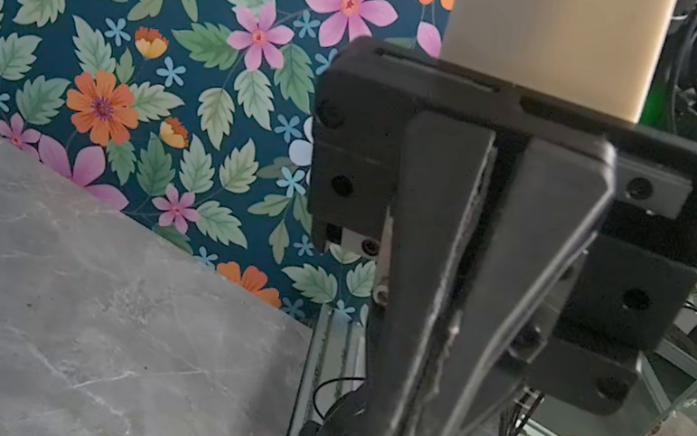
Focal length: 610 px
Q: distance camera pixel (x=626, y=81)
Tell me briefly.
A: I'd say 13.9 centimeters.
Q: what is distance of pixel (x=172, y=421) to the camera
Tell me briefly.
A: Roughly 54.5 centimeters from the viewpoint.
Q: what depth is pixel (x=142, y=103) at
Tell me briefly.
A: That's 74.6 centimeters.
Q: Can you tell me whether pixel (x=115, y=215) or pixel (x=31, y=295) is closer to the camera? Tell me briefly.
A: Pixel (x=31, y=295) is closer.
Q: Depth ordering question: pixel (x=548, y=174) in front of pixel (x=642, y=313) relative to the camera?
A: Yes.
